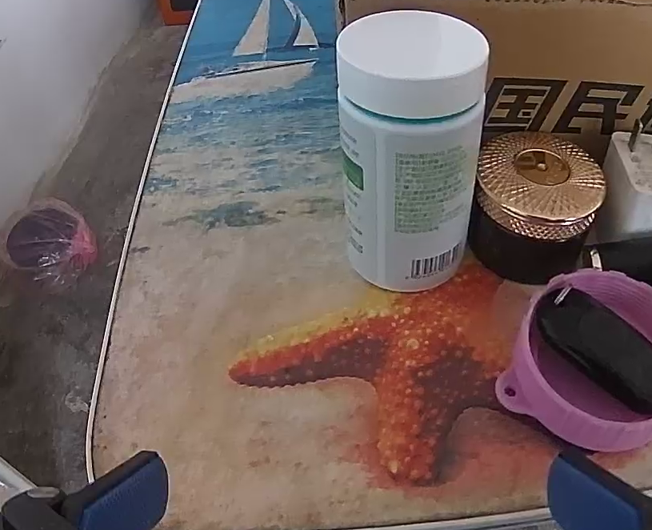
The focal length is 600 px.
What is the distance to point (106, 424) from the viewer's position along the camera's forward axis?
0.700ft

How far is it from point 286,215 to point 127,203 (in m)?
0.83

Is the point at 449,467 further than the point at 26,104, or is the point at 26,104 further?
the point at 26,104

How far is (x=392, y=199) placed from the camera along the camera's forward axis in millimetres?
213

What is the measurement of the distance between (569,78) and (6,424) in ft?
2.80

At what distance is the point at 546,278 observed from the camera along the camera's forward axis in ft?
0.81

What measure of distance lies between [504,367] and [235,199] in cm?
15.4

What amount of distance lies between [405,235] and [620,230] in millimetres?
102

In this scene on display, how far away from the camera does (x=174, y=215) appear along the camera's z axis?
0.29m

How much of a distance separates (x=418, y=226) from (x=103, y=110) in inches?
47.36

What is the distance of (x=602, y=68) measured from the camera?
0.24 m

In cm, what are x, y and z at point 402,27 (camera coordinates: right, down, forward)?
(2.6, -8.3, 19.8)

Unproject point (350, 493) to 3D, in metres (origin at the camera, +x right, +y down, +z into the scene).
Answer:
(0.008, 0.078, 0.195)

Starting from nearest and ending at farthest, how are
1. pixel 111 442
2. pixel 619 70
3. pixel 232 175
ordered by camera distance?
pixel 111 442, pixel 619 70, pixel 232 175

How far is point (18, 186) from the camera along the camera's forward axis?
1008mm

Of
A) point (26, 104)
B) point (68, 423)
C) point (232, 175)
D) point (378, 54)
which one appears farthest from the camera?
point (26, 104)

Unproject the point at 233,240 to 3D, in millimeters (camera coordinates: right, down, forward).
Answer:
(-43, -12, 277)

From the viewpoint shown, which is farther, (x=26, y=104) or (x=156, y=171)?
(x=26, y=104)

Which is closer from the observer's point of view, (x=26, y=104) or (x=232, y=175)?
(x=232, y=175)

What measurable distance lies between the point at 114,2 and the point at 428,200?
139.4 centimetres

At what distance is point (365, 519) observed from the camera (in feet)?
0.62

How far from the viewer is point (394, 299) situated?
0.25 m

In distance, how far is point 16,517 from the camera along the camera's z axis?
0.08 meters
